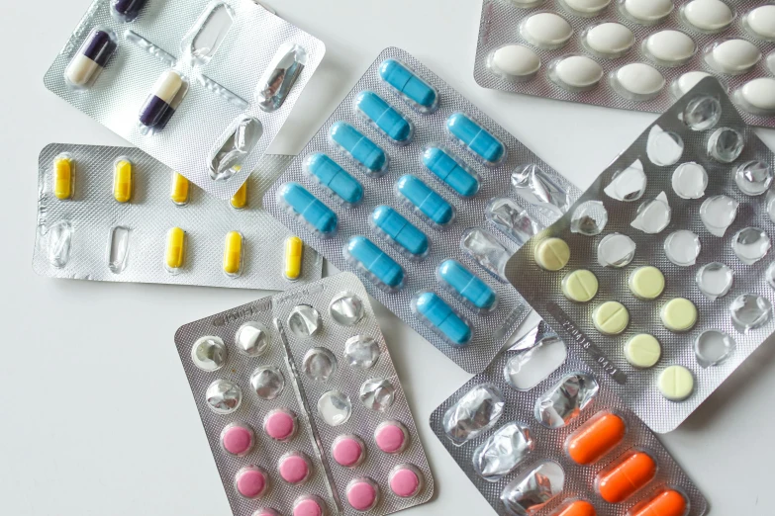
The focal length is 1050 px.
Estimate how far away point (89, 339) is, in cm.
31.6
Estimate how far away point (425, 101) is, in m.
0.298
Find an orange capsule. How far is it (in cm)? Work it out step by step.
Location: (596, 437)
Endpoints: (570, 457), (622, 419)
Size in the image = sqrt((622 - 570)**2 + (457 - 419)**2) = 64 px
Physical size ~ 1.8 cm
Distance from the camera = focal length * physical size / size in the image = 1050 * 1.8 / 64 = 29.5 cm
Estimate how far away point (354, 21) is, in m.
0.311
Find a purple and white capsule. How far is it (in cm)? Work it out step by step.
Location: (90, 58)
Endpoints: (71, 85), (109, 31)
Size in the image = sqrt((109 - 71)**2 + (85 - 31)**2) = 66 px
Physical size ~ 1.9 cm
Distance from the camera = focal length * physical size / size in the image = 1050 * 1.9 / 66 = 30.2 cm
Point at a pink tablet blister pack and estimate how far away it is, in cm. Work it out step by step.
Location: (306, 405)
Endpoints: (227, 310), (393, 510)
Size in the image = sqrt((393 - 227)**2 + (510 - 310)**2) = 260 px
Physical size ~ 7.5 cm
Distance from the camera = focal length * physical size / size in the image = 1050 * 7.5 / 260 = 30.3 cm
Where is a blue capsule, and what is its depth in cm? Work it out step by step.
Location: (476, 138)
Endpoints: (449, 117), (502, 159)
Size in the image = sqrt((502 - 449)**2 + (159 - 117)**2) = 68 px
Physical size ~ 1.9 cm
Distance from the camera = focal length * physical size / size in the image = 1050 * 1.9 / 68 = 29.3 cm
